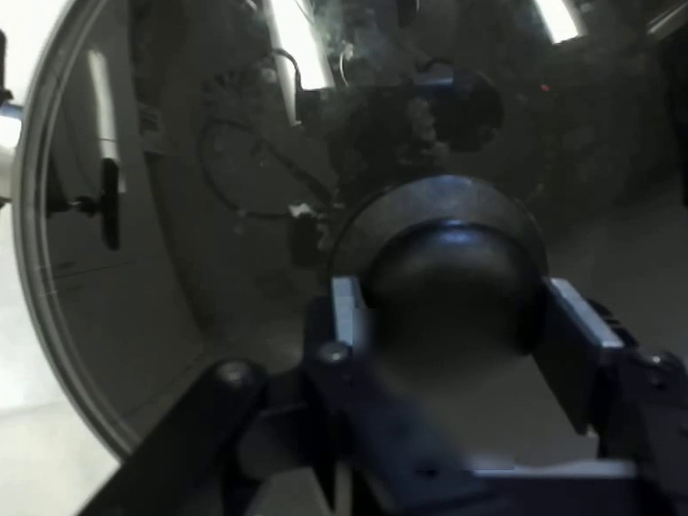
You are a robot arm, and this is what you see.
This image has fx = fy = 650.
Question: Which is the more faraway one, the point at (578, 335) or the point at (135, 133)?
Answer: the point at (135, 133)

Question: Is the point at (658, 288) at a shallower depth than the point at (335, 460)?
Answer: no

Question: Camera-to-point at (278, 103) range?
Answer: about 20.0cm

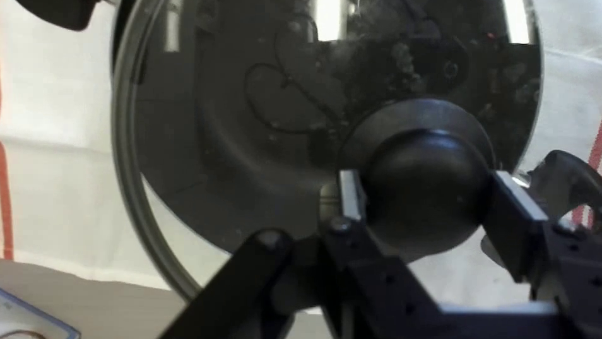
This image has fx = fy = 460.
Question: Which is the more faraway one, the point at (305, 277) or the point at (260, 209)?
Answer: the point at (260, 209)

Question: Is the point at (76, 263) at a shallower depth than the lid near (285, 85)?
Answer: no

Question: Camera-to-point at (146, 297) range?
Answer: about 46.5cm

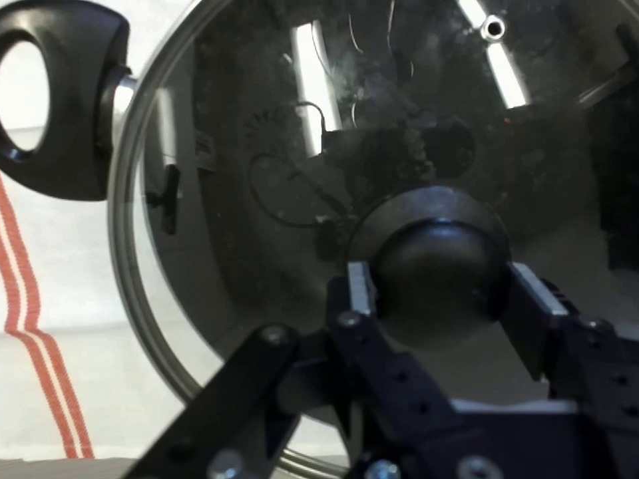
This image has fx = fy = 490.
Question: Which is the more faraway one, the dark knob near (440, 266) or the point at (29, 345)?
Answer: the point at (29, 345)

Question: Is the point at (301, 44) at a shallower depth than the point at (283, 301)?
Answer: yes

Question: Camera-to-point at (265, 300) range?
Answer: about 22.4cm

